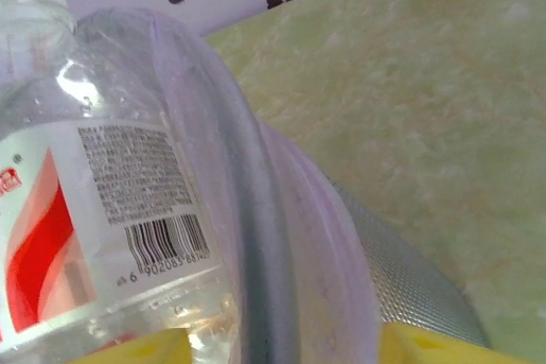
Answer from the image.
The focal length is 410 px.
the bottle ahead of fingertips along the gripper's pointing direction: 0.6 in
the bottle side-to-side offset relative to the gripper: 1.9 in left
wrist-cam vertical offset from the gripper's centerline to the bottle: 0.7 in up
